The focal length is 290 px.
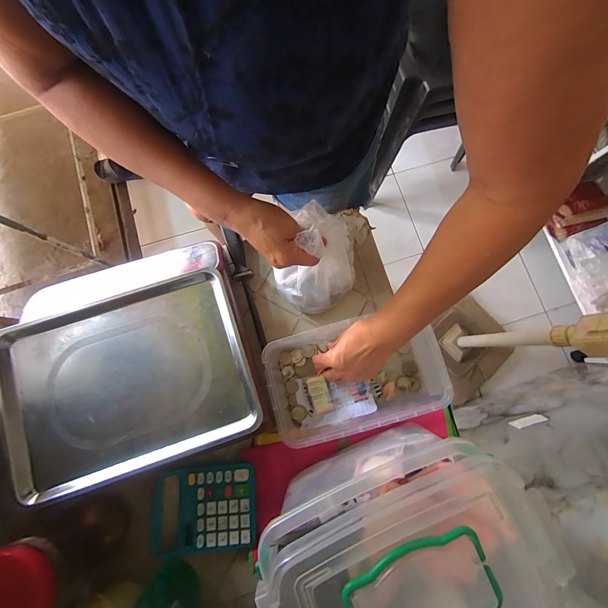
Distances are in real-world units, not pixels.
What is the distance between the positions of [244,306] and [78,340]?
24.0 cm

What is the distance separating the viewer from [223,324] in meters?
0.41

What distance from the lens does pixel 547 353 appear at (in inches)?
44.14

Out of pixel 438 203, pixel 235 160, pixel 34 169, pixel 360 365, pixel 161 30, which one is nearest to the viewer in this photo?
pixel 161 30

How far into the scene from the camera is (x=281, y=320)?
51.9 cm

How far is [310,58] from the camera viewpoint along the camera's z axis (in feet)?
0.61

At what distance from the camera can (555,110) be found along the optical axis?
0.607 feet

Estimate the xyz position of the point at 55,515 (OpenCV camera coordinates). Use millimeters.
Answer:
(-335, 285, 390)

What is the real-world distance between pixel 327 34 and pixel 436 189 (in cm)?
129.4

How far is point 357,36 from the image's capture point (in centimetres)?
17.9

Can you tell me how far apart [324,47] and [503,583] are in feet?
1.60

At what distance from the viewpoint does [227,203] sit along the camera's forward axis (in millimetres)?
333

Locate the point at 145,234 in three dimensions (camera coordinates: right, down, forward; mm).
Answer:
(-707, -310, 1294)

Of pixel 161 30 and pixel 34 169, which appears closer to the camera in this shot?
pixel 161 30

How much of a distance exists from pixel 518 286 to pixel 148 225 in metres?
1.67

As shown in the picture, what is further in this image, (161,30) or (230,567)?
(230,567)

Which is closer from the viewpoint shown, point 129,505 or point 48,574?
point 48,574

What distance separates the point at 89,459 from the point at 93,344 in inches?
5.91

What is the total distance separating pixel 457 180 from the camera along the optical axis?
1284 millimetres

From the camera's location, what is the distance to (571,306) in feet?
3.66

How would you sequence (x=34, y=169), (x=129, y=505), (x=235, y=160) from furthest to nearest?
(x=34, y=169)
(x=129, y=505)
(x=235, y=160)

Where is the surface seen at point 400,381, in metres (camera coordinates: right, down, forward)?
(0.163, 0.132, 0.490)

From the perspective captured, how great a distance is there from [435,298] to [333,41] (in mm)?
259
